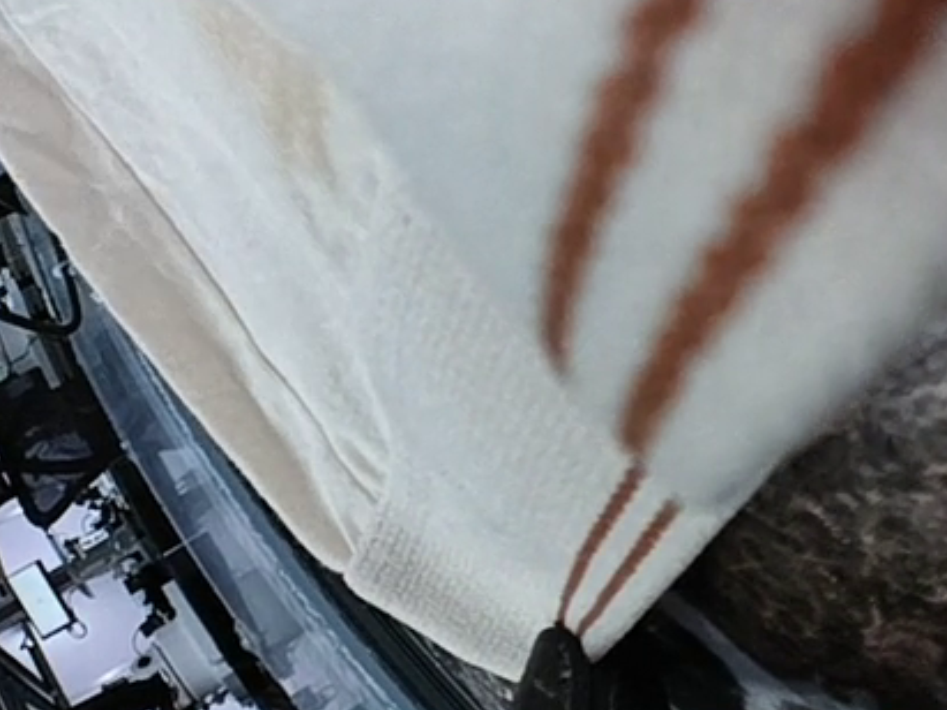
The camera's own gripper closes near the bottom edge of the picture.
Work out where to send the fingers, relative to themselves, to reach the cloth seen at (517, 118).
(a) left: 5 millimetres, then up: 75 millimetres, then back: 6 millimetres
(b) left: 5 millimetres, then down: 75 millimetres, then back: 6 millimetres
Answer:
a
